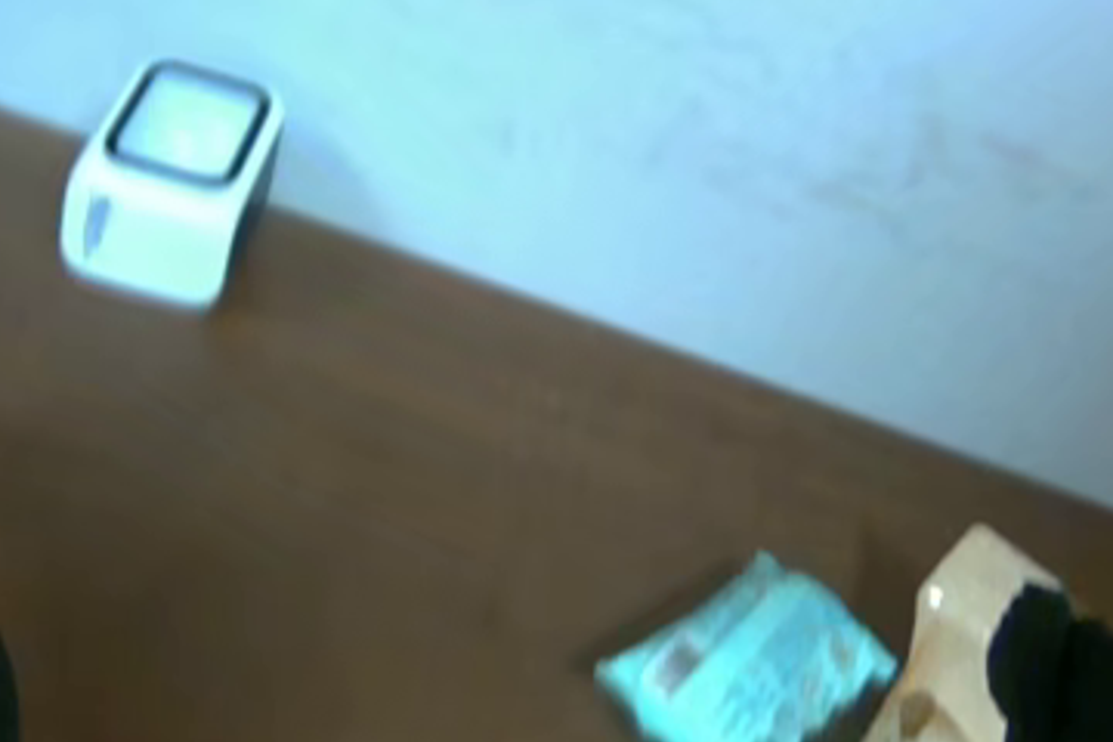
> Based on this photo, what's the distance between the pale green packet at x=737, y=681 and the white barcode scanner at x=174, y=165? Round it.
38 centimeters
> What would you say the width of the white barcode scanner is? Round it.
10 centimeters
> Longest visible extent of the white barcode scanner? Round it.
14 centimeters
